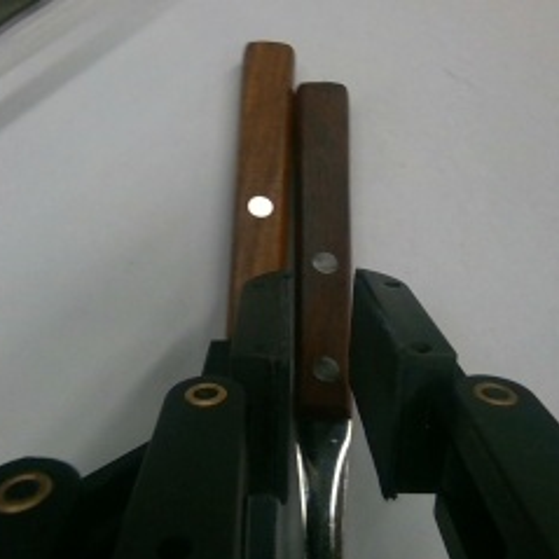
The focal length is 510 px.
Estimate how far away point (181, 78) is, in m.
0.159
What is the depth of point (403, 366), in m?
0.069
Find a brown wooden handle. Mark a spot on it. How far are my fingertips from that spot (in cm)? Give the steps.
Where the fingertips would meet: pixel (320, 310), depth: about 11.2 cm
Brown wooden handle: pixel (323, 263), depth: about 9.6 cm
Ahead = object depth - fingertip depth = 9.6 - 11.2 = -1.6 cm
Right of the fingertips: about -0.1 cm
Down from the fingertips: about -1.0 cm
Total distance = sqrt(ahead^2 + right^2 + down^2) = sqrt((-1.6)^2 + (-0.1)^2 + (-1.0)^2) = 1.9 cm
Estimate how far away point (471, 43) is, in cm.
17.0
